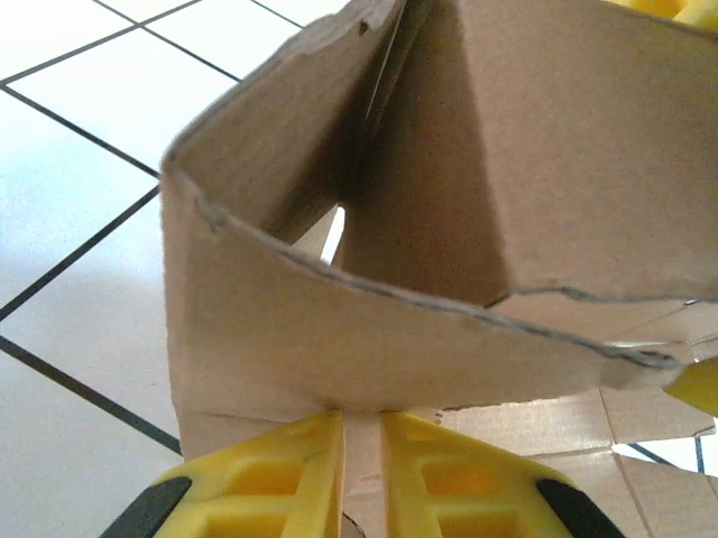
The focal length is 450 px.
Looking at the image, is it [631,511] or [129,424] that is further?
[631,511]

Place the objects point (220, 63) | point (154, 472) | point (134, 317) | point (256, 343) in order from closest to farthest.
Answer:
1. point (256, 343)
2. point (154, 472)
3. point (134, 317)
4. point (220, 63)

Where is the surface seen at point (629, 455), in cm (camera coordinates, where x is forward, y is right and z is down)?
(20.8, 12.9, 8.7)

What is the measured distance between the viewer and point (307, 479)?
0.065m

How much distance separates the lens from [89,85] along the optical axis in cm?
24.1

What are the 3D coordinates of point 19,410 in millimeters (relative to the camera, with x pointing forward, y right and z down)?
(146, -112, 46)

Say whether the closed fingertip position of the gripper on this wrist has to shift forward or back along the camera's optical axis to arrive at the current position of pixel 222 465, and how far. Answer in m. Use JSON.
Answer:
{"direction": "back", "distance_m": 0.026}

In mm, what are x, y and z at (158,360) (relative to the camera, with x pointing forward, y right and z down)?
(169, -76, 34)

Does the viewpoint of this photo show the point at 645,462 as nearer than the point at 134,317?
No

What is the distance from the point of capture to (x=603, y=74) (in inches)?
3.02

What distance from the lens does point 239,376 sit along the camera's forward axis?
0.246ft

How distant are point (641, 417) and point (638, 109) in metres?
0.196

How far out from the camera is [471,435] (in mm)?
185

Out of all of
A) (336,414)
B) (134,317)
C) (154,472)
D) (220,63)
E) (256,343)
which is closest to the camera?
(256,343)

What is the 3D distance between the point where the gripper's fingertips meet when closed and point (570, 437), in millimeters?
147

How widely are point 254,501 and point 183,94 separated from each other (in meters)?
0.258

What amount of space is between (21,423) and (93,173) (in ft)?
0.385

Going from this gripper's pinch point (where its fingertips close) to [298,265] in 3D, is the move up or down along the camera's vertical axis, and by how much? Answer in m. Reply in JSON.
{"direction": "up", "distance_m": 0.035}

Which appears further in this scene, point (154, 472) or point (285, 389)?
point (154, 472)

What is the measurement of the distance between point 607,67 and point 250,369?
8.1 cm

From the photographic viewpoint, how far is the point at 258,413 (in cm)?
9.3

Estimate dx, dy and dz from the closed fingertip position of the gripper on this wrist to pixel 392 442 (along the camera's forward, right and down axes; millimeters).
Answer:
(-18, 5, -5)

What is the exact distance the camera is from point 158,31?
0.948 feet

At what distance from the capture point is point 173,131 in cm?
24.0

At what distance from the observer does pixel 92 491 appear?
139 mm

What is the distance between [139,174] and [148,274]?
0.060 m

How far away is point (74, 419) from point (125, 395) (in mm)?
17
